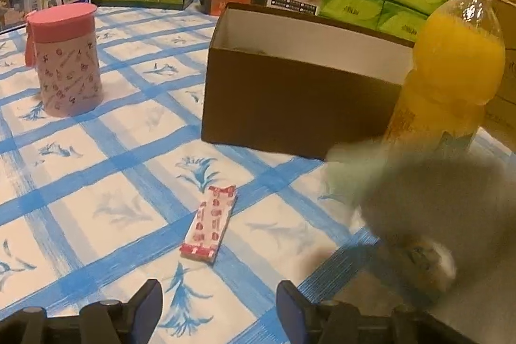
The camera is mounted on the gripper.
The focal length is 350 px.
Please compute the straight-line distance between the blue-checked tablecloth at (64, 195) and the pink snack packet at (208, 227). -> ~0.149 m
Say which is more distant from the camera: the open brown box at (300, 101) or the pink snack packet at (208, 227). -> The open brown box
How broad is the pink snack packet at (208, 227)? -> ~0.031 m
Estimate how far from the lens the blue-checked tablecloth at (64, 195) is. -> ~0.328 m
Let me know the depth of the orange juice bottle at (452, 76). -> ~0.232 m
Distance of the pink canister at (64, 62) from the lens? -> ~0.383 m
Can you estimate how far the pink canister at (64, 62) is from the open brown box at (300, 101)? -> ~0.288 m
